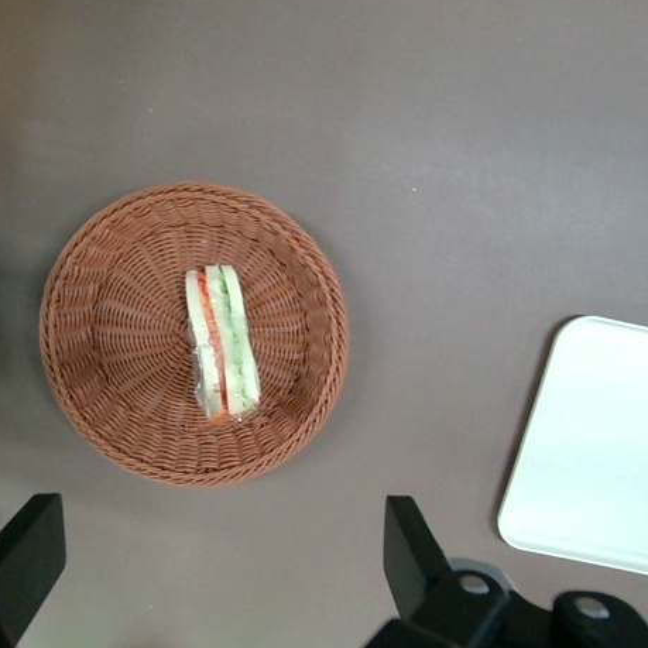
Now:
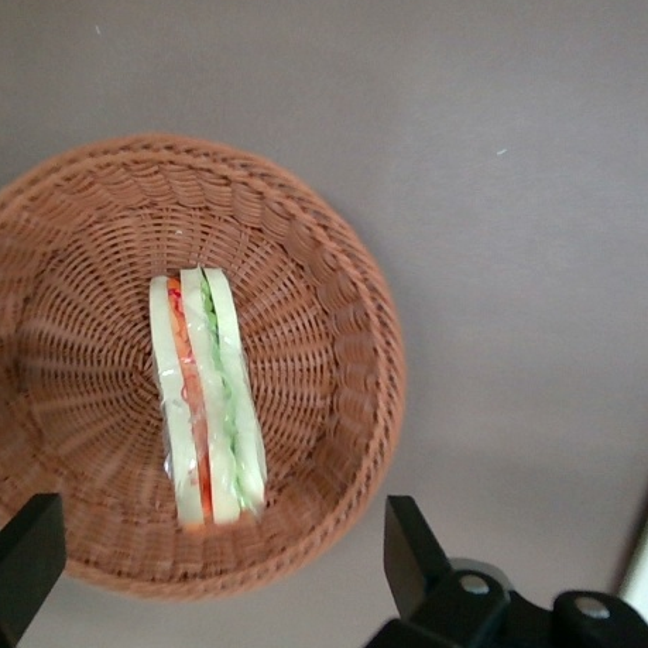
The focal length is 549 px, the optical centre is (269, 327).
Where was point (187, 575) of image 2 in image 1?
[208, 469]
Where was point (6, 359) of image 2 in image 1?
[87, 326]
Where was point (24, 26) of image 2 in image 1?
[104, 108]
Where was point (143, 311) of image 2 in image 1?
[180, 293]
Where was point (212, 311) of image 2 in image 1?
[226, 292]
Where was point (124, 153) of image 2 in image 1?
[172, 193]
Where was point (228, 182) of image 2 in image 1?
[236, 211]
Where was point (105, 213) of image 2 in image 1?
[154, 229]
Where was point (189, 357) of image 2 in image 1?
[212, 320]
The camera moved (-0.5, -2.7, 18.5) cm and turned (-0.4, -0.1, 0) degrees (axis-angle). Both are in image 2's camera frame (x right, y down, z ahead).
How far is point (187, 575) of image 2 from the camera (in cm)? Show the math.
Match in image 1: (208, 469)
Lens distortion: small
Corrected for the turn = (208, 469) rotated by (0.4, 0.1, 0) degrees = (209, 465)
Disparity in y = 465 - 575 = -110 px
Pixels from centre = 465 - 327 = 138 px
Depth = (focal length × move down - pixels from centre × move ahead) / disparity = (549 × (-2.7) - 138 × 18.5) / (-110) = (-1482.3 - 2553) / (-110) = -4035.3 / (-110) = 36.7 cm
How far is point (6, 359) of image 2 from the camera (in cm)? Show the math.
Match in image 1: (87, 326)
Lens distortion: small
Corrected for the turn = (87, 326) rotated by (0.4, 0.1, 0) degrees = (88, 322)
Disparity in x = 88 - 6 = 82 px
Pixels from centre = 88 - 269 = -181 px
Depth = (focal length × move right - pixels from centre × move ahead) / disparity = (549 × (-0.5) - (-181) × 18.5) / 82 = (-274.5 - (-3348.5)) / 82 = 3074 / 82 = 37.5 cm
